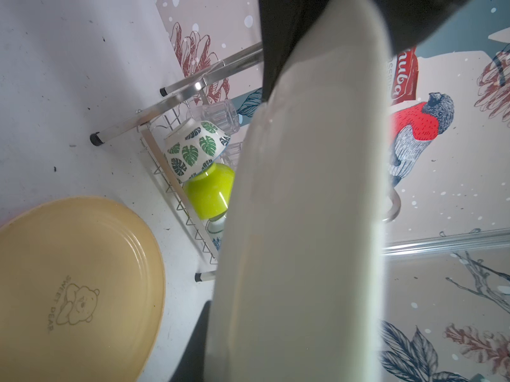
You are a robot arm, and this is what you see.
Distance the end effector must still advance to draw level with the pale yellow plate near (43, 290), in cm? Roughly 7.3 cm
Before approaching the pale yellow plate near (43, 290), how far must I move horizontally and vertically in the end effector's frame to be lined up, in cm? Left: 16.8 cm / down: 7.6 cm
